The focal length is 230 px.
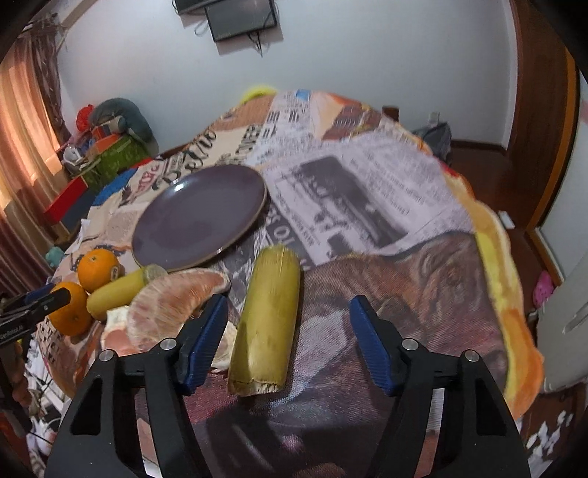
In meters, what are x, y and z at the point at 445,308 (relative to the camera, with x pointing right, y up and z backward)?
(0.133, -0.054, -0.152)

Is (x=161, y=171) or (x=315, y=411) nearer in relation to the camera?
(x=315, y=411)

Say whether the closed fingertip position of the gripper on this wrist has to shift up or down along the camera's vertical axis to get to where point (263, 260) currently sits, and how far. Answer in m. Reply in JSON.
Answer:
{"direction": "up", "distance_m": 0.025}

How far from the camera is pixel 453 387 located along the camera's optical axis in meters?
0.052

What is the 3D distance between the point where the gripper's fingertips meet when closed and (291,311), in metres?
0.018

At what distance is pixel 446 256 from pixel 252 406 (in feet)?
0.698

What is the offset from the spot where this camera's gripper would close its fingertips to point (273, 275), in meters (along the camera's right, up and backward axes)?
(-0.011, 0.015, -0.026)

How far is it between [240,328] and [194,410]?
7.2 cm

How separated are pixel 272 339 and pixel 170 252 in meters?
0.180

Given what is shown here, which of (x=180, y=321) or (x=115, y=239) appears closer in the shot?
(x=180, y=321)

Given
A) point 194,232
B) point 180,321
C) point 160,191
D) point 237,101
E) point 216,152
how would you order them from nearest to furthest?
1. point 180,321
2. point 194,232
3. point 160,191
4. point 216,152
5. point 237,101

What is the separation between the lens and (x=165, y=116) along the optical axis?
1.310 metres

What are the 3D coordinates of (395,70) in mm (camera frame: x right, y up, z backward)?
(705, 1140, -1036)

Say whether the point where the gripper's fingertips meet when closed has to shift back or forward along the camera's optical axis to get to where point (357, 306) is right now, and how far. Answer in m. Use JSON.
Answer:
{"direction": "back", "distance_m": 0.027}

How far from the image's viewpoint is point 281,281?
0.154m

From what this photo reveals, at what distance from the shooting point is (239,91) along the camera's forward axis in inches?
48.30

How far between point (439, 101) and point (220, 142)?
5.325 feet

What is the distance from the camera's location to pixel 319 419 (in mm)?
106

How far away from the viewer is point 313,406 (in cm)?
11.4

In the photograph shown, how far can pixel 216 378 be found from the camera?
13.2 cm

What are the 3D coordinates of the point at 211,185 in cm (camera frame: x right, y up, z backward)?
(-10.9, 8.4, -30.6)

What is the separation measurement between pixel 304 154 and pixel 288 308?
0.892 ft

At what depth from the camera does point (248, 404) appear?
11.7 cm

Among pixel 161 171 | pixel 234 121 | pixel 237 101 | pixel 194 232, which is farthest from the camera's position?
pixel 237 101

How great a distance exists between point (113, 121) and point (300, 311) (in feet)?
6.065

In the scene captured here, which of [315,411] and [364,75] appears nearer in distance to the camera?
[315,411]

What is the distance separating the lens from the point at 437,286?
0.548 feet
